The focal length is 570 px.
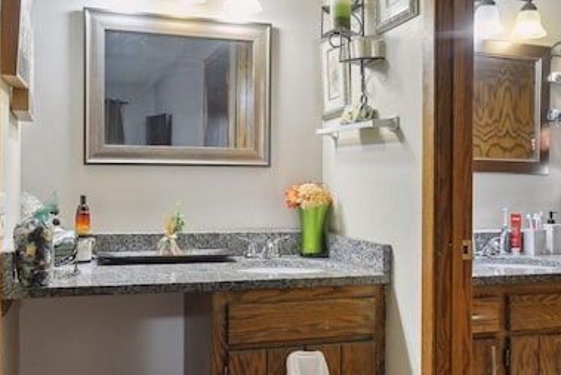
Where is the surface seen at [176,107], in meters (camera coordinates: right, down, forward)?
(-0.47, -0.36, 2.59)

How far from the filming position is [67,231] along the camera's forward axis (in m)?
2.23

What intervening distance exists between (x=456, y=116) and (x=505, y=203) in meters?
1.37

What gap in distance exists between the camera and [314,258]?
2.59 m

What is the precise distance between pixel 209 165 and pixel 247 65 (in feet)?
1.65

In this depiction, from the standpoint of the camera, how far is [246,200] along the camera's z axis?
2698 millimetres

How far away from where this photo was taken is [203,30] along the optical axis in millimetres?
2624

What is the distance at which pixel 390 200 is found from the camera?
7.05 feet

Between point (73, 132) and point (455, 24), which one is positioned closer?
point (455, 24)

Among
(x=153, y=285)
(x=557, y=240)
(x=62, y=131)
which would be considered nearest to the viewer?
(x=153, y=285)

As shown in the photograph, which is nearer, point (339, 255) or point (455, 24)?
point (455, 24)

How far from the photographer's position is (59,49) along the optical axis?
2.41 meters

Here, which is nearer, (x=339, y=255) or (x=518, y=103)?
(x=339, y=255)

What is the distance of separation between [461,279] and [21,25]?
1565mm

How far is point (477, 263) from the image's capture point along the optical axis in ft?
9.08

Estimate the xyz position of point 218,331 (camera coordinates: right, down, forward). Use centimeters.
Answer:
(-22, 49, 195)

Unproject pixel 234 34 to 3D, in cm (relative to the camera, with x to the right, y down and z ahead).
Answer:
(-22, -71, 266)

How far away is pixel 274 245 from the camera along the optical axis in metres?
2.66

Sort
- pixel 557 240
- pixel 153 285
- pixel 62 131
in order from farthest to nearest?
1. pixel 557 240
2. pixel 62 131
3. pixel 153 285

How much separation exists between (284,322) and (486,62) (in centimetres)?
182

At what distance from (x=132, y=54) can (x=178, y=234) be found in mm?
829

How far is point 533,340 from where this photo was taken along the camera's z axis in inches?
92.4

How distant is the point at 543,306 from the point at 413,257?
30.4 inches
